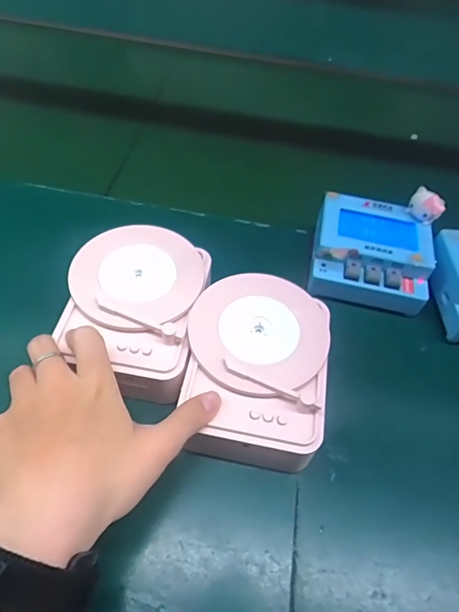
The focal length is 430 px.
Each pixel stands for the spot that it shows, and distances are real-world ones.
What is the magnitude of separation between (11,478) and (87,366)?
7.8cm

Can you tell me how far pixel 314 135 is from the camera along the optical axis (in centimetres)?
69.4

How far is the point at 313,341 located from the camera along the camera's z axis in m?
0.31

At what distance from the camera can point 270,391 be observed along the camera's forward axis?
0.934ft

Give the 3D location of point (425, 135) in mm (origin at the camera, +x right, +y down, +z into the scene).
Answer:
(376, -326, 821)

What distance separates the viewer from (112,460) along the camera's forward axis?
0.22m

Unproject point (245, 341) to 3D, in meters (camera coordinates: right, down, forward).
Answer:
(0.012, 0.025, 0.310)

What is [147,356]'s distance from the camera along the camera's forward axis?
0.30m

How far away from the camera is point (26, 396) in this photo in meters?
0.25

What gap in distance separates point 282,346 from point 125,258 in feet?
0.47

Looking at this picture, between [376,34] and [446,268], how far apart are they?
1.00 meters

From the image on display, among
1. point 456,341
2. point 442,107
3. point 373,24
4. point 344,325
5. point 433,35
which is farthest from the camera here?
point 373,24

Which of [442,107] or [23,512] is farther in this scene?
[442,107]

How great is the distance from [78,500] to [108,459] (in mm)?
24

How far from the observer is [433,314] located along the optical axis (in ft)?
1.29

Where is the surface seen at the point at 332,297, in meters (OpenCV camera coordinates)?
(0.095, -0.008, 0.397)

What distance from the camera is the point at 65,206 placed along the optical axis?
460mm

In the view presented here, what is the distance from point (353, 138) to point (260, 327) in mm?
447

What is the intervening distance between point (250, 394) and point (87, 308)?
0.13m

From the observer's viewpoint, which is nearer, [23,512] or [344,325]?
[23,512]

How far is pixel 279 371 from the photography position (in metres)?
0.29

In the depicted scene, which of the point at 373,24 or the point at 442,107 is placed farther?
the point at 373,24

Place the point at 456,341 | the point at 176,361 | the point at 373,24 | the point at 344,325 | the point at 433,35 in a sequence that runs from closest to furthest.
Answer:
the point at 176,361 → the point at 456,341 → the point at 344,325 → the point at 433,35 → the point at 373,24
